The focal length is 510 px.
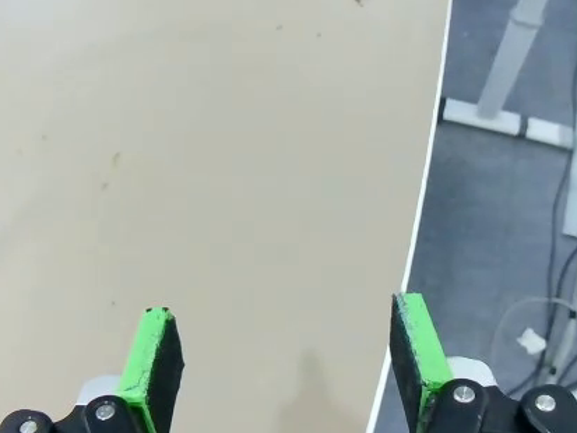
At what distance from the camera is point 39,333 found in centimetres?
33.5

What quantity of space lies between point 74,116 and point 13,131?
2.55 inches

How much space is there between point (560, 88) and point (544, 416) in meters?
1.466

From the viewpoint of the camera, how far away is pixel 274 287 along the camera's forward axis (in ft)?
1.061

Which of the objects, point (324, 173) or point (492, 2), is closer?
point (324, 173)

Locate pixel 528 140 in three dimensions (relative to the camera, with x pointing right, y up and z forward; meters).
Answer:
(0.643, 0.201, 1.244)

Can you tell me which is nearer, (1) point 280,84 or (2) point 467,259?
(1) point 280,84

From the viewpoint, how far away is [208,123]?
0.365 metres

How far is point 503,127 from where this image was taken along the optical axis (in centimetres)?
123.4

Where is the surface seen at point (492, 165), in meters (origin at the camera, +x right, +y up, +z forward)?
(0.529, 0.131, 1.239)

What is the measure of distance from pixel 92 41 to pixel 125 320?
248 mm

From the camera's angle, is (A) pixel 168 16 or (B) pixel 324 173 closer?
(B) pixel 324 173

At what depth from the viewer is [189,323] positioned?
32.3cm

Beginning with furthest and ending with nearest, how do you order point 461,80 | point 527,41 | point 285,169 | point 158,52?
1. point 461,80
2. point 527,41
3. point 158,52
4. point 285,169

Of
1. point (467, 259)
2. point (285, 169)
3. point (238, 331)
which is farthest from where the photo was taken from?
point (467, 259)

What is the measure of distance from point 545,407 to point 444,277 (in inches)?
45.18

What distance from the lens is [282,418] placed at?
11.77 inches

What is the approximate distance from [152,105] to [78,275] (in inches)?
5.57

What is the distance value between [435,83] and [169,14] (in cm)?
22.9

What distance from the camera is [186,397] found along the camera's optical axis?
310mm

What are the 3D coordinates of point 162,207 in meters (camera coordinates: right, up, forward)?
(-0.089, 0.006, 0.350)

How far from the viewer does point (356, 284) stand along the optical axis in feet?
1.039

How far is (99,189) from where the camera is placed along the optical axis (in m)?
0.362
